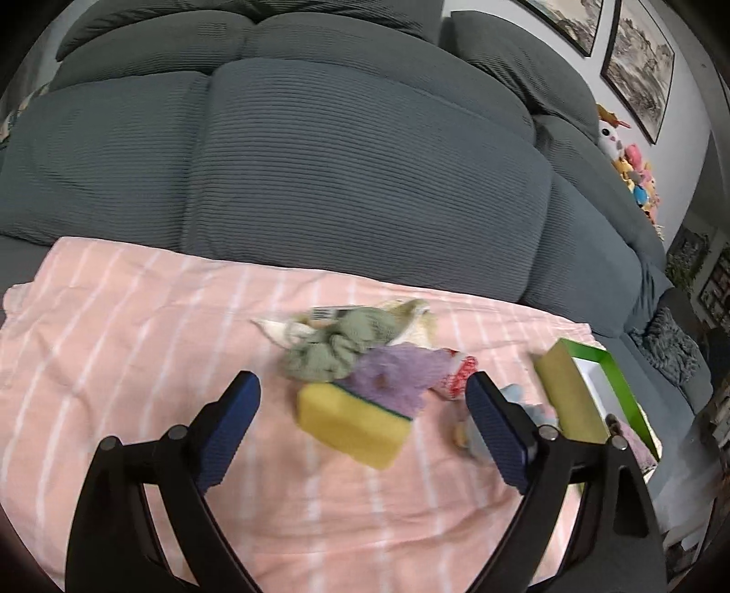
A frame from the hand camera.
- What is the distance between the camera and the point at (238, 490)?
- It's 17.4 cm away.
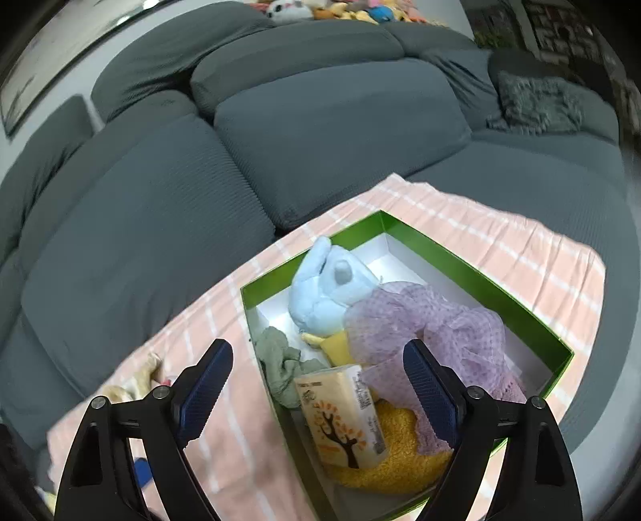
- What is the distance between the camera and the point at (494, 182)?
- It's 38.8 cm away.
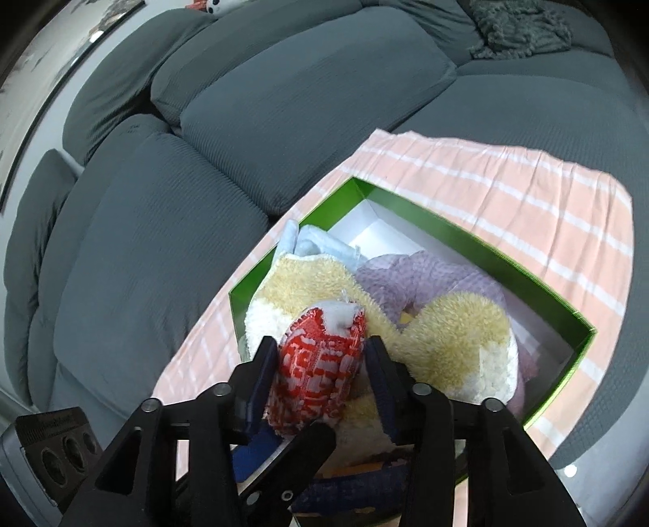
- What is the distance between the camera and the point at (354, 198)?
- It's 27.9 cm away.
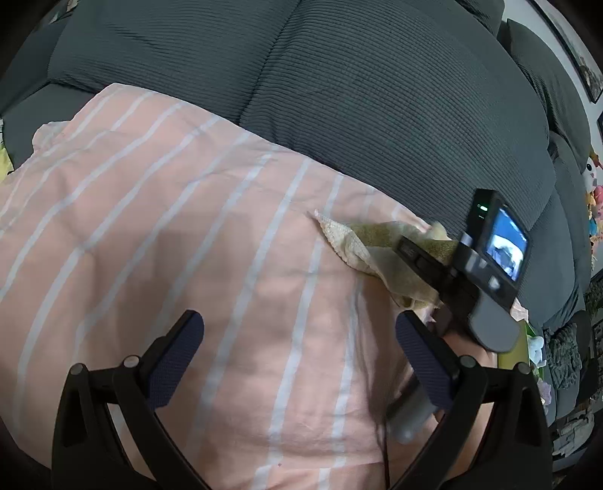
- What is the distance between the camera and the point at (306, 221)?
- It's 27.1 cm away.
